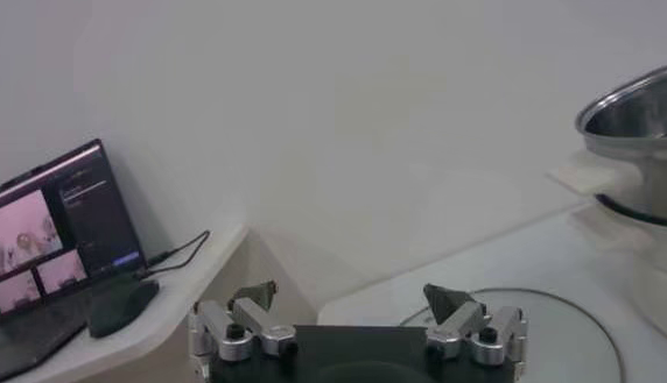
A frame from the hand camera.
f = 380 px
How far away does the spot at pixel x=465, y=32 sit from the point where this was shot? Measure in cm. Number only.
60.0
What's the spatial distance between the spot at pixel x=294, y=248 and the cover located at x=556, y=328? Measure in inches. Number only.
17.2
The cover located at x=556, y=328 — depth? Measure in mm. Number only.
435
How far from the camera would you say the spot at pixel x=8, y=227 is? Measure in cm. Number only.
72.3
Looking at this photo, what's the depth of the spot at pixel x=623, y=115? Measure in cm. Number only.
40.9
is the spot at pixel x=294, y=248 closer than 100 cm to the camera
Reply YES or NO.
YES
